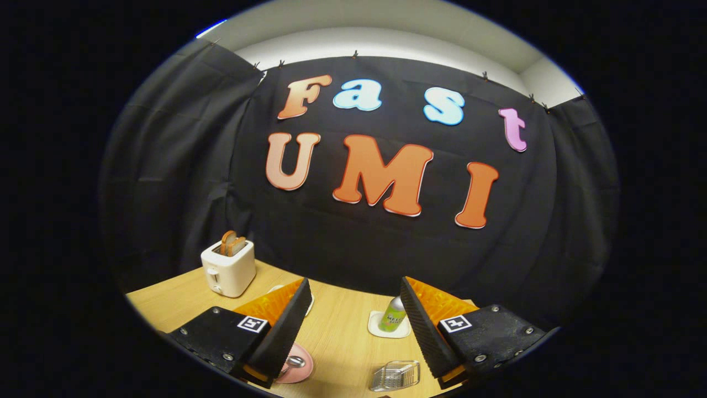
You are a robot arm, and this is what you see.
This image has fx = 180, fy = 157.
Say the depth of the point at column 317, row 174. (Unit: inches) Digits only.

29.8

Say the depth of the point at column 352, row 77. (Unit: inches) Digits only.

26.9

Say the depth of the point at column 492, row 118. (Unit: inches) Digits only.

22.0

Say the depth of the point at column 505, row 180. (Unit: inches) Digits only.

22.8

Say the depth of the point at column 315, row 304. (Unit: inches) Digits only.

20.8

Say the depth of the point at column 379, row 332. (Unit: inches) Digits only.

16.2

